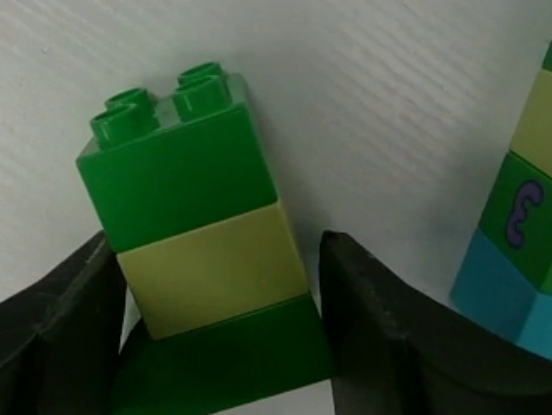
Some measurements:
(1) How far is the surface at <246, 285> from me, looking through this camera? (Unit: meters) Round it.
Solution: 0.12
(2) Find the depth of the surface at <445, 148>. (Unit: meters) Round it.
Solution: 0.15
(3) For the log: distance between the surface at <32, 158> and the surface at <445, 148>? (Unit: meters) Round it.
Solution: 0.09
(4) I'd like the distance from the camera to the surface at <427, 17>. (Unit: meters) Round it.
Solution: 0.14
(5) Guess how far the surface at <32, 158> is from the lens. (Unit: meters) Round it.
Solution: 0.14
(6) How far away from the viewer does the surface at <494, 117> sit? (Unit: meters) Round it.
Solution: 0.15
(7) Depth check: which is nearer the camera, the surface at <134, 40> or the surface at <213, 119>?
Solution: surface at <213, 119>
